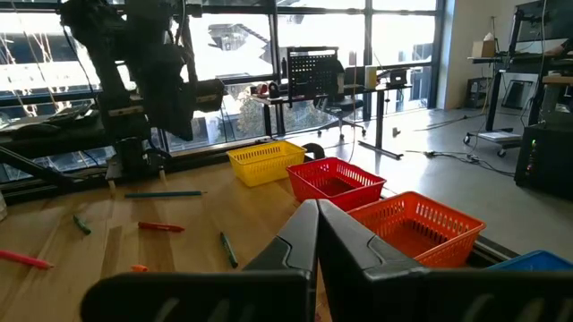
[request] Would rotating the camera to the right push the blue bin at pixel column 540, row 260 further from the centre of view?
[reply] no
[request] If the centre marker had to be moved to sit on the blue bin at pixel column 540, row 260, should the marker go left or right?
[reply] right
